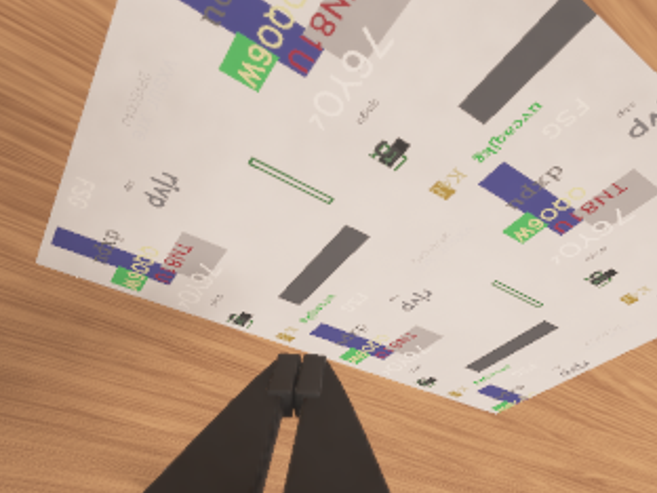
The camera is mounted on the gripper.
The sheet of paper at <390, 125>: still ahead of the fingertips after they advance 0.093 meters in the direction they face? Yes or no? No
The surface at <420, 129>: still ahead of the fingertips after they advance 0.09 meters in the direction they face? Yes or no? No
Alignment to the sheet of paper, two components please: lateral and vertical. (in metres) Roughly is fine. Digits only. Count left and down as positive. [-0.03, -0.06]
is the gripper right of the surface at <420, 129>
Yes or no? No
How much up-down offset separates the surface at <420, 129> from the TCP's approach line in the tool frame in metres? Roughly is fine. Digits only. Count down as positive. -0.06
